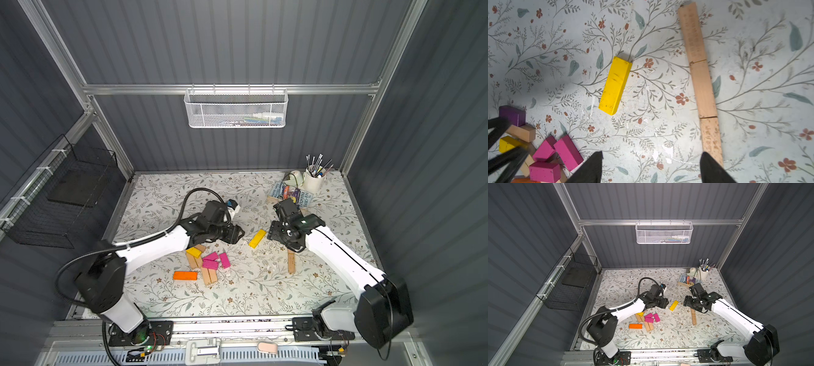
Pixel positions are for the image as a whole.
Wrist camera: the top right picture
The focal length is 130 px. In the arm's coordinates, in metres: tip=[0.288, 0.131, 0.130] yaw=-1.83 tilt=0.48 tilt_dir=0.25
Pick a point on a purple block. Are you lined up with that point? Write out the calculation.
Purple block: pixel (512, 115)
Going straight down, the gripper lands at: (671, 114)
Error right in the picture: about -0.343 m
Error up in the picture: about -0.024 m
Picture right, in the arm's axes = (cos(yaw), sin(yaw)) = (cos(-1.83), sin(-1.83)) = (-0.256, -0.967)
Picture up, in the arm's axes = (-sin(yaw), cos(yaw)) = (0.967, -0.256)
Move = error right * picture right + error up * picture up = -0.343 * (-0.256, -0.967) + (-0.024) * (0.967, -0.256) = (0.065, 0.338) m
New position = tip + move = (0.288, 0.131) + (0.065, 0.338) = (0.353, 0.469) m
Distance to move = sqrt(0.065^2 + 0.338^2) = 0.344 m
Lined up (within 0.02 m)? 0.344 >= 0.02, so no
